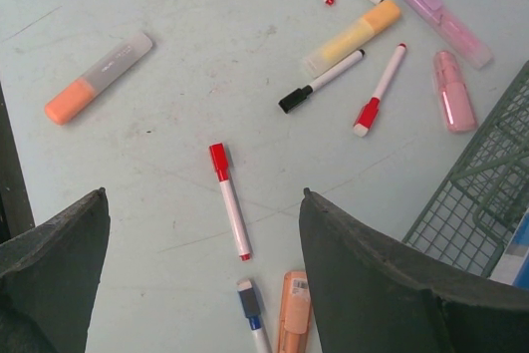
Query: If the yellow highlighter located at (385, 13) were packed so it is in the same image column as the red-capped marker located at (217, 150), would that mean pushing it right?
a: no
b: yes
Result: a: no
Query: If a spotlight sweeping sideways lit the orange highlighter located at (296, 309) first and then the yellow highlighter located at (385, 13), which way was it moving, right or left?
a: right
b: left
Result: a: right
